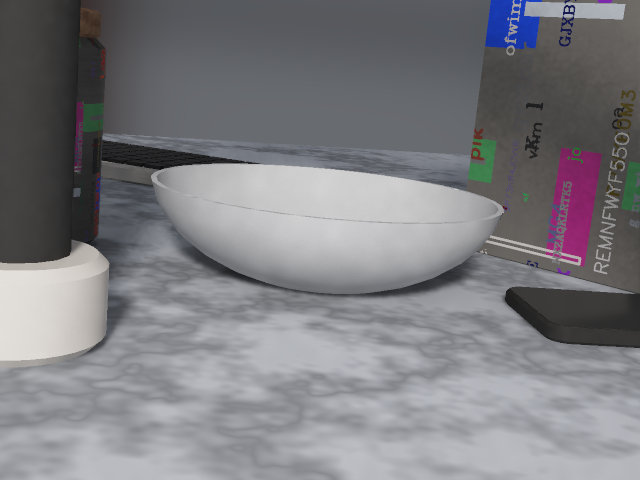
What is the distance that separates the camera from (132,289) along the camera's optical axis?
42.2 centimetres

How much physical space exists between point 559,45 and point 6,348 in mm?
377

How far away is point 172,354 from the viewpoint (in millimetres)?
337

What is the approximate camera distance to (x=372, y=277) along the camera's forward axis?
0.415m

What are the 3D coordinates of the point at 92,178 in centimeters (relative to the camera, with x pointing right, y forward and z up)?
(-12.4, 48.2, 3.4)

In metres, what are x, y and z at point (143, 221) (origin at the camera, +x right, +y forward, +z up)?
(-0.117, 0.587, 0.012)

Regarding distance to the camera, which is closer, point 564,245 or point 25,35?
point 25,35

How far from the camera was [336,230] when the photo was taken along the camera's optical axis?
0.389 m

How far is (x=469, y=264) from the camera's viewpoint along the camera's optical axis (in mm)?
550

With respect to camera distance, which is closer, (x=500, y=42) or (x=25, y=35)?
(x=25, y=35)

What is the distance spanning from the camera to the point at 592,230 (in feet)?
1.736

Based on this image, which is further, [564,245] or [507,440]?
[564,245]

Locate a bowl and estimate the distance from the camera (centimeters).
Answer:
(319,240), 39.1 centimeters

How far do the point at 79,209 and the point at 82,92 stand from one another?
0.062 m

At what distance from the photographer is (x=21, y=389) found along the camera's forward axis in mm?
290

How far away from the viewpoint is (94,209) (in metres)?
0.489

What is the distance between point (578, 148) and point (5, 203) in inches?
13.80

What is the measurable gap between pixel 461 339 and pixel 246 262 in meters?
0.107
